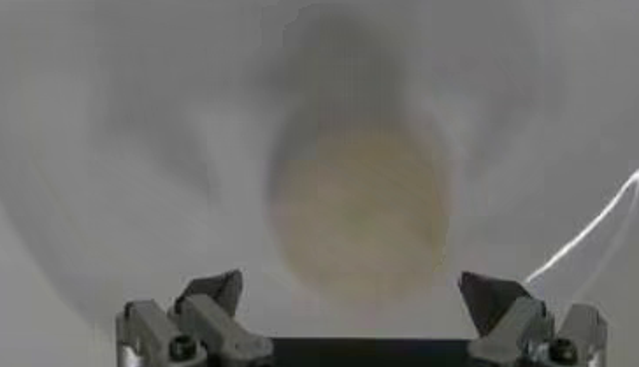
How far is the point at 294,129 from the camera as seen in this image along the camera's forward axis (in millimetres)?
275

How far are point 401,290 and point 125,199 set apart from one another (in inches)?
5.50

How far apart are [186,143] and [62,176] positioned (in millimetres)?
59

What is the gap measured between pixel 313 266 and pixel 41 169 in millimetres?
135

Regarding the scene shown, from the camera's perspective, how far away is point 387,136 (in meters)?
0.28

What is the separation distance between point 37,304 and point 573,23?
294 millimetres

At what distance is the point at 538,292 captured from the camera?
298 millimetres

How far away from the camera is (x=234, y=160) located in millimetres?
274

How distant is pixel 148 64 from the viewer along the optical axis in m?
0.27

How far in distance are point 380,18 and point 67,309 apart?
0.666 ft

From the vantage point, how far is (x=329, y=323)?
287 millimetres

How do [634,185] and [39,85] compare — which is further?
[634,185]

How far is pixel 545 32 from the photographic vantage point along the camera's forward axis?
28.2 centimetres

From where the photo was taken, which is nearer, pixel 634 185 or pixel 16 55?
pixel 16 55

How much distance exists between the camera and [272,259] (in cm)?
28.1

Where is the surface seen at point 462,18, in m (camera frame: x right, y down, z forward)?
(0.070, -0.081, 0.277)

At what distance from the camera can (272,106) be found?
0.27m

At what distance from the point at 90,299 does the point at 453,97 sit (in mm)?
199

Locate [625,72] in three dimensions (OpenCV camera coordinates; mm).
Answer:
(157, -57, 288)

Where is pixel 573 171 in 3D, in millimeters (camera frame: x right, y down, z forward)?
(130, -6, 292)
